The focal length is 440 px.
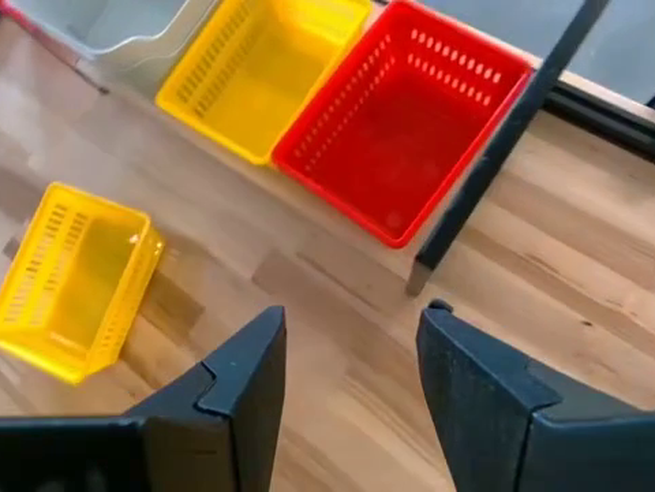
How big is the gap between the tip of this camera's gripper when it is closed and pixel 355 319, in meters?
0.284

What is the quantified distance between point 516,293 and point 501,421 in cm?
33.2

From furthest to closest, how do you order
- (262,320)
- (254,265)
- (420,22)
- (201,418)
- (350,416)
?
(254,265)
(350,416)
(420,22)
(262,320)
(201,418)

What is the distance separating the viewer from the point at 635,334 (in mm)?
351

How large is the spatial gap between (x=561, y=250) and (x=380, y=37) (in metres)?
0.228

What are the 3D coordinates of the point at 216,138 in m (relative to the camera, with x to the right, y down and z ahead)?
(-0.083, -0.080, 0.328)

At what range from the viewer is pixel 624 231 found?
37.0cm

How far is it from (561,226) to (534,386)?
1.170ft

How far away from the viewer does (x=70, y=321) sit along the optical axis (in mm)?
432

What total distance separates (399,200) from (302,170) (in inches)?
3.28

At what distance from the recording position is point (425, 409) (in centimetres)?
36.4

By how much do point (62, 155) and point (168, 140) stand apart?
0.427 ft

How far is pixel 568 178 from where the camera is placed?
387 mm

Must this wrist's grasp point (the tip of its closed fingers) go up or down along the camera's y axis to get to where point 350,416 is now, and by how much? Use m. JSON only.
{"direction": "down", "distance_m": 0.124}

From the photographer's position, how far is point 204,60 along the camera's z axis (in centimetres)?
35.9

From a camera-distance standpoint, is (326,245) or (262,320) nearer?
(262,320)

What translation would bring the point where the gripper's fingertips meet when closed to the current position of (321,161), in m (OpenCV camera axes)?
(-0.012, -0.089, 0.260)

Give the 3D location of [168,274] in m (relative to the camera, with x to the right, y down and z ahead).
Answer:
(-0.156, 0.027, 0.428)

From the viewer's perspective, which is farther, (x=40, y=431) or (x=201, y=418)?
(x=201, y=418)

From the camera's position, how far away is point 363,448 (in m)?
0.364

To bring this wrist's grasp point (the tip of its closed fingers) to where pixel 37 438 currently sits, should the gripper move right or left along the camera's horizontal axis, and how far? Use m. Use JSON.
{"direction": "left", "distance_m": 0.030}

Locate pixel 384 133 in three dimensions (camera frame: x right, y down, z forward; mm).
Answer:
(48, -96, 380)

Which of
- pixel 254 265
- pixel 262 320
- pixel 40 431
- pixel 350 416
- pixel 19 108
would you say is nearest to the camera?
pixel 40 431

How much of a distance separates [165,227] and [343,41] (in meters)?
0.244

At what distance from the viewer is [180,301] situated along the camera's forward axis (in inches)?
16.54

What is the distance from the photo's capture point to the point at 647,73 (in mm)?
1209

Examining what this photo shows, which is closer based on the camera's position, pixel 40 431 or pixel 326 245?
pixel 40 431
